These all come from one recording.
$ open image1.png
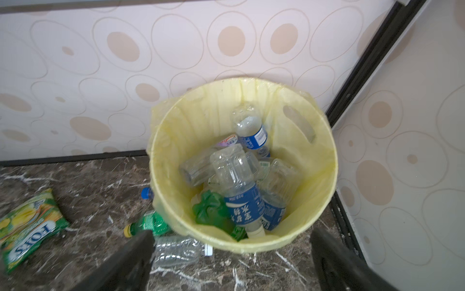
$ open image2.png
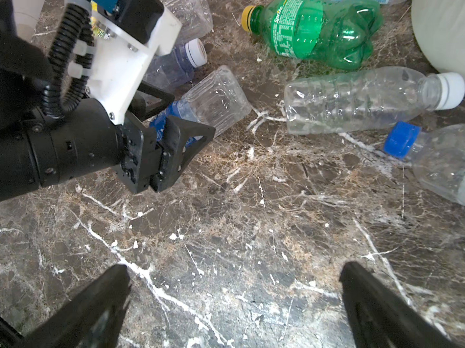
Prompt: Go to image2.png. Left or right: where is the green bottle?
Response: right

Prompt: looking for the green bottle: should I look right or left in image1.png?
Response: left

